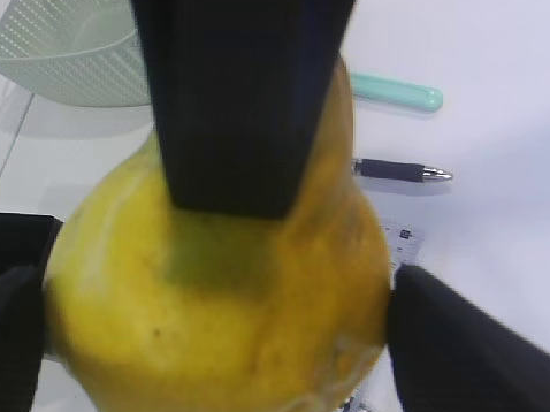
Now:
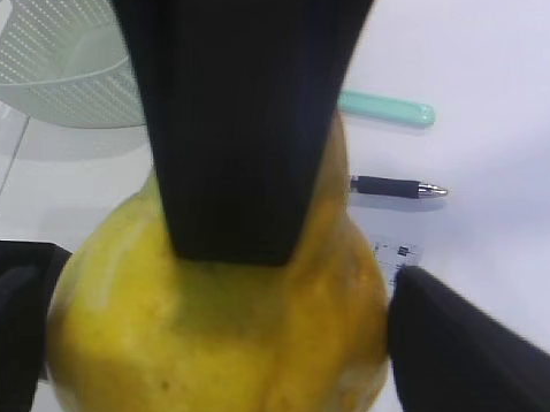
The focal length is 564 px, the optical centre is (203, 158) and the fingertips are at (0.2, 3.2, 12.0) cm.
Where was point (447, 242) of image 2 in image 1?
[449, 226]
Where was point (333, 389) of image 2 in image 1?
[327, 348]
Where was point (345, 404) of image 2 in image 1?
[340, 366]
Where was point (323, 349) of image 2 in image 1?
[320, 305]
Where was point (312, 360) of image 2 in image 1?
[307, 316]
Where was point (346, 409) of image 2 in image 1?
[342, 371]
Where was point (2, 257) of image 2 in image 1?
[1, 226]
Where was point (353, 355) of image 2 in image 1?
[351, 316]
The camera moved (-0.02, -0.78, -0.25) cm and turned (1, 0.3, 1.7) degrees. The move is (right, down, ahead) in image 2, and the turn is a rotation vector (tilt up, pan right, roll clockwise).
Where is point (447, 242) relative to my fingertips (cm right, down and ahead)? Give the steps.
Same point in image 1: (449, 226)
Lens distortion: small
Corrected for the turn = (449, 226) rotated by (-1, -0.3, -1.7) degrees = (448, 229)
Disparity in y = 229 - 242 = -13 px
Pixels from centre = 229 - 158 = 71 px
Depth = (focal length * move down - pixels from centre * move ahead) / disparity = (564 * (-0.78) - 71 * (-0.25)) / (-13) = (-439.92 - (-17.75)) / (-13) = -422.17 / (-13) = 32.5 cm
Right of the camera ≈ 13.9 cm
Down from the camera ≈ 4.8 cm
Offset = (right, down, depth) - fingertips = (13.9, 4.8, 32.5) - (0.2, 3.2, 12.0) = (13.7, 1.6, 20.5) cm
Between the fingers? no
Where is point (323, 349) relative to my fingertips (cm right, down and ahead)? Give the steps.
Same point in image 1: (320, 305)
Lens distortion: small
Corrected for the turn = (320, 305) rotated by (-1, -0.3, -1.7) degrees = (322, 312)
Disparity in y = 312 - 349 = -37 px
Pixels from centre = 312 - 158 = 154 px
Depth = (focal length * move down - pixels from centre * move ahead) / disparity = (564 * (-0.78) - 154 * (-0.25)) / (-37) = (-439.92 - (-38.5)) / (-37) = -401.42 / (-37) = 10.8 cm
Right of the camera = (x - centre x) * depth / focal length = (323 - 203) * 10.8 / 564 = 2.3 cm
Down from the camera = (y - centre y) * depth / focal length = (349 - 158) * 10.8 / 564 = 3.7 cm
Offset = (right, down, depth) - fingertips = (2.3, 3.7, 10.8) - (0.2, 3.2, 12.0) = (2.1, 0.5, -1.2) cm
Between the fingers? maybe
